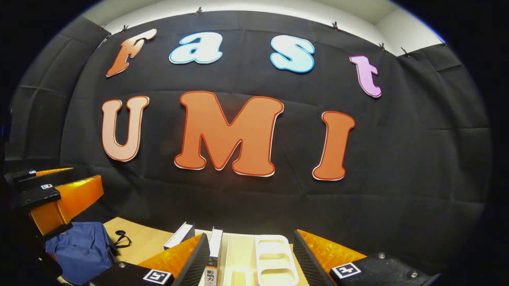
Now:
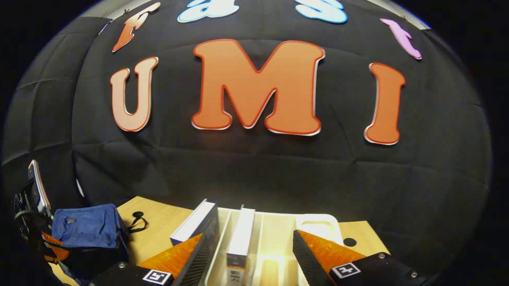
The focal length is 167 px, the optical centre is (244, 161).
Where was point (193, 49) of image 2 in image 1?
[179, 96]
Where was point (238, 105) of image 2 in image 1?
[212, 151]
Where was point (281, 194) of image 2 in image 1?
[244, 221]
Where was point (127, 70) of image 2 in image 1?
[119, 102]
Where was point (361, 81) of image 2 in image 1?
[313, 128]
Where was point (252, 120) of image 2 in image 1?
[221, 164]
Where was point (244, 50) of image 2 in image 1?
[220, 103]
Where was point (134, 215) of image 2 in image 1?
[117, 233]
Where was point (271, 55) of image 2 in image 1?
[241, 110]
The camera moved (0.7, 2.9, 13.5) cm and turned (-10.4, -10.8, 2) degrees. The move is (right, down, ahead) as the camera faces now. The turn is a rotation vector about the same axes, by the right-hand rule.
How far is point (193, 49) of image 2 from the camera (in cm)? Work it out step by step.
Same point in image 1: (179, 96)
Lens distortion: too large to triangulate
Depth ≈ 39.0 cm
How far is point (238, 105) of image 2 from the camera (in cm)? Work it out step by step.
Same point in image 1: (212, 151)
Lens distortion: too large to triangulate
Depth ≈ 42.8 cm
